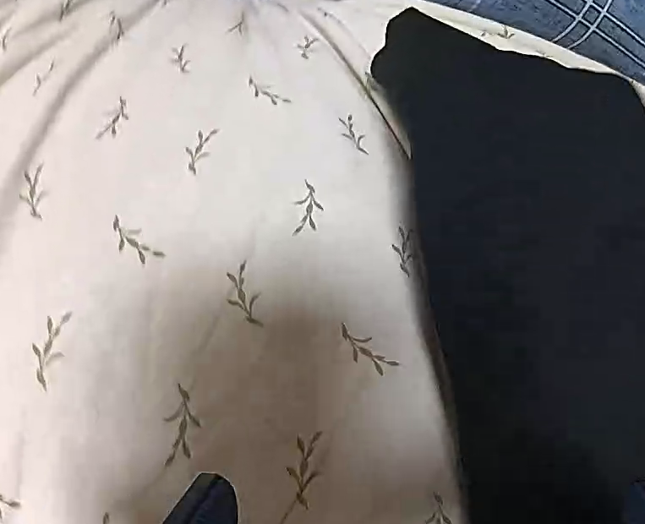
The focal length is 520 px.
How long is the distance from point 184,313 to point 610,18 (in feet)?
1.221

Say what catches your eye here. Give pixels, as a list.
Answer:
- dark navy garment [593,310]

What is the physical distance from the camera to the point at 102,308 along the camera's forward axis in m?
0.182

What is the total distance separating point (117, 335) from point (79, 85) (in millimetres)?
132

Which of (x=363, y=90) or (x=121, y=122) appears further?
(x=363, y=90)

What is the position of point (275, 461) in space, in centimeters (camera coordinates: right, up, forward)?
(-1.9, -7.0, 17.7)

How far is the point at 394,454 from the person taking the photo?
0.630 ft

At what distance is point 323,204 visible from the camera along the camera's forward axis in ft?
0.793

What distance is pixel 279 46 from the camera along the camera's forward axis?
296mm

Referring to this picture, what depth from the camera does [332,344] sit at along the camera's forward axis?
0.680ft

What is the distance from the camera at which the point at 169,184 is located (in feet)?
0.714

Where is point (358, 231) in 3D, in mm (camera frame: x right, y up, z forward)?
(16, 14, 239)

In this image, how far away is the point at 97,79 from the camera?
23.5 centimetres

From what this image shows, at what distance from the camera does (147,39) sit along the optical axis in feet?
0.860

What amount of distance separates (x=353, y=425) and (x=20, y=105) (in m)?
0.211

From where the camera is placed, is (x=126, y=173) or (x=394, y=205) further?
(x=394, y=205)

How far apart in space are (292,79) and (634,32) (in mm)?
281

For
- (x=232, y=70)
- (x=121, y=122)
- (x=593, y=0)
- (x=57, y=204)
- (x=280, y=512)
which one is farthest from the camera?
(x=593, y=0)
